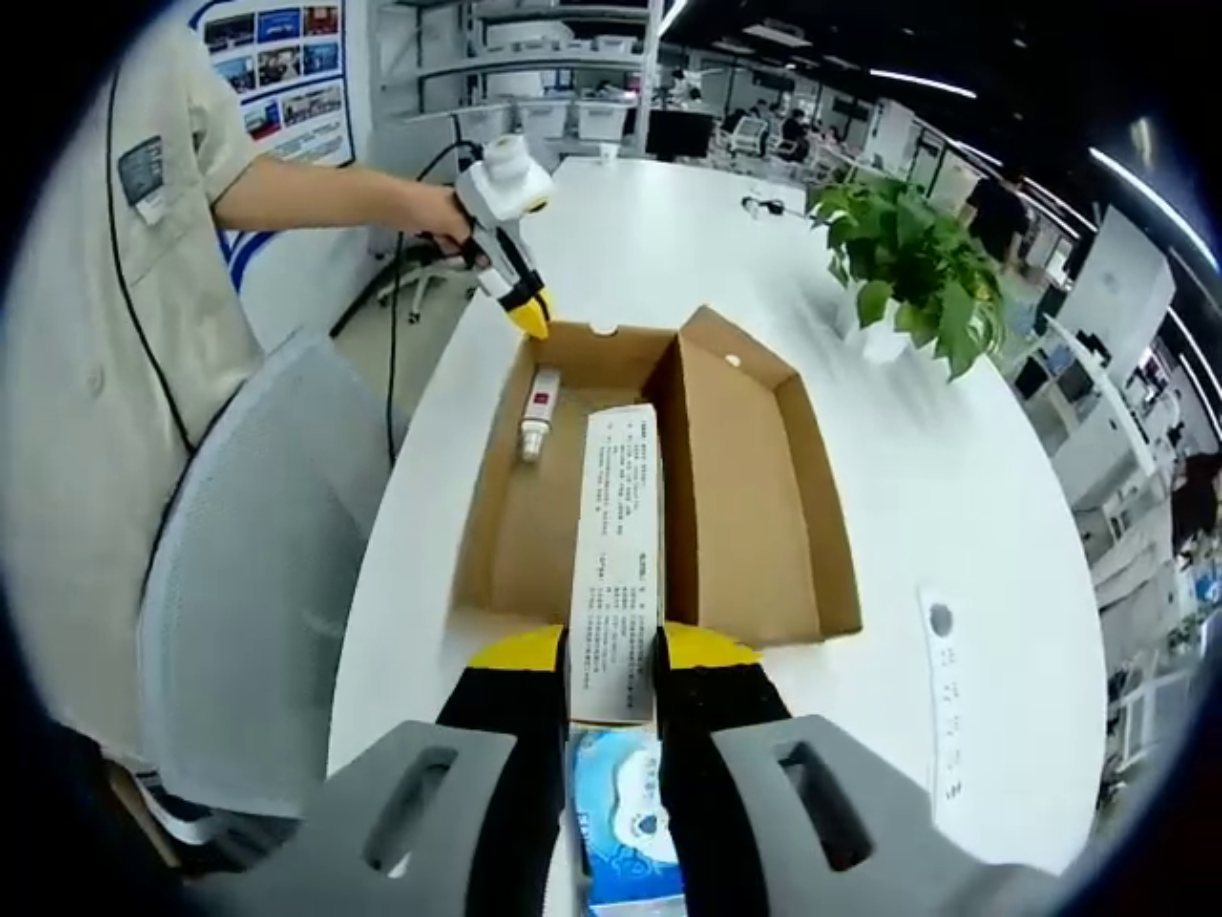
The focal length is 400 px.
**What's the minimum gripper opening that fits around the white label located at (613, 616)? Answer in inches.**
For the white label located at (613, 616), the width is 1.0 inches.

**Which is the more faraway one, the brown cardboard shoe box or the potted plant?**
Measured from the camera, the farther of the brown cardboard shoe box and the potted plant is the potted plant.

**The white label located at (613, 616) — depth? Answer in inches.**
Looking through the camera, the white label located at (613, 616) is about 4.5 inches away.

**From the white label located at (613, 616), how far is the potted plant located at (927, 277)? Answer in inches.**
The potted plant located at (927, 277) lies at a distance from the white label located at (613, 616) of about 22.3 inches.

